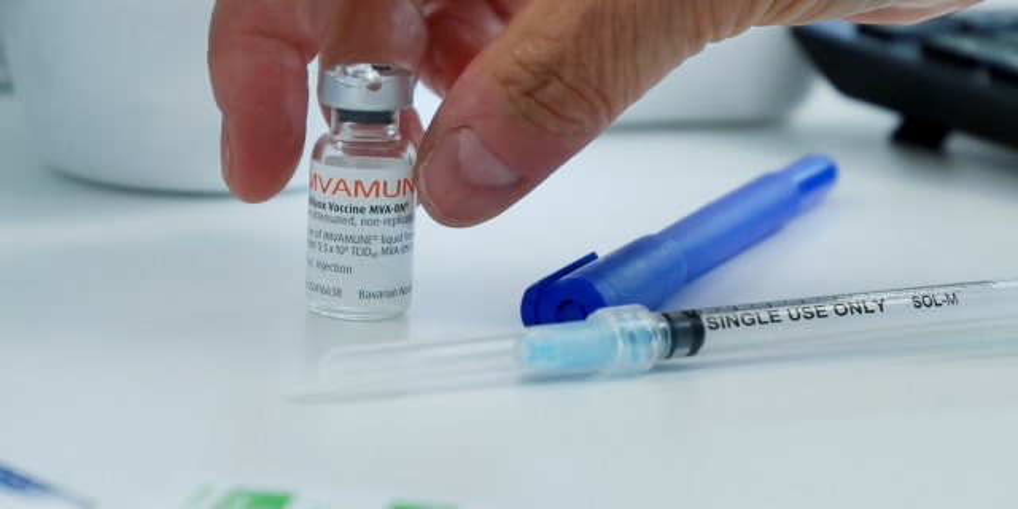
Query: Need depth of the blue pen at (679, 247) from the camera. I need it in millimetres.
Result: 326 mm
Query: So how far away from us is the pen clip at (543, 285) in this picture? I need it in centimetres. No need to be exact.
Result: 31 cm
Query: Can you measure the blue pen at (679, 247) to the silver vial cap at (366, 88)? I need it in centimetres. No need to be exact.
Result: 6 cm
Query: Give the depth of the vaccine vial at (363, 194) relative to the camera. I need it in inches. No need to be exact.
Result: 12 in
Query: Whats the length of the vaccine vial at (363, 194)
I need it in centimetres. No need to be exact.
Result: 4 cm
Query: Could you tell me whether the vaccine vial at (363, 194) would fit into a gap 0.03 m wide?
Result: yes
